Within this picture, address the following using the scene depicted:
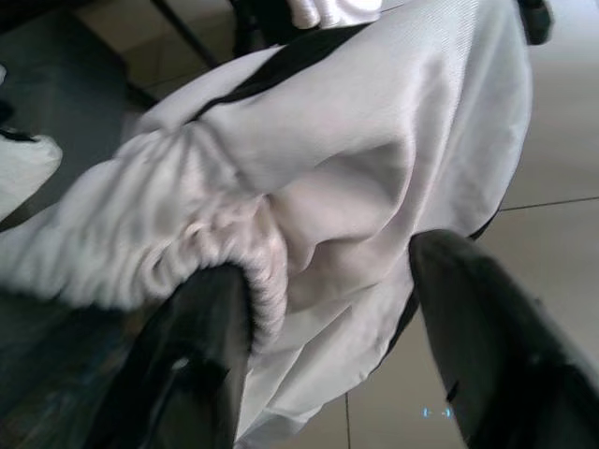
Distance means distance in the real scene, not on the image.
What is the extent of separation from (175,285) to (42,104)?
0.933 metres

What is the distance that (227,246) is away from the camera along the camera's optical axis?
8.6 cm

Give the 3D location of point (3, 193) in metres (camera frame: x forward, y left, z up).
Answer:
(0.633, 0.499, 0.045)

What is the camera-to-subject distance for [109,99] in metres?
0.923

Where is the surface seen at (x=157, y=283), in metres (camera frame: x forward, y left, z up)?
(0.080, 0.030, -0.014)

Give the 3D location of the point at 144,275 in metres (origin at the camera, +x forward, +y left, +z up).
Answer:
(0.081, 0.033, -0.012)

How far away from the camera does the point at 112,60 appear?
0.938 m

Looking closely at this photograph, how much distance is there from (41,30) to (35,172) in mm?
440

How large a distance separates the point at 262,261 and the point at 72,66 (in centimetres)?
102.2

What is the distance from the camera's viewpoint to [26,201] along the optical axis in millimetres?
669

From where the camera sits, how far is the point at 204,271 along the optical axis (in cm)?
8.0

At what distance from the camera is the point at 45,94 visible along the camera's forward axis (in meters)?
0.818

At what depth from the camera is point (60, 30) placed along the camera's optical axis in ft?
2.933

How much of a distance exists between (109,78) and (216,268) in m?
1.028

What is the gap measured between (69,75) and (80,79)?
0.025 m

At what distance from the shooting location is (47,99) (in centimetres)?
81.6

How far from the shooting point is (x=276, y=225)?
9.4cm
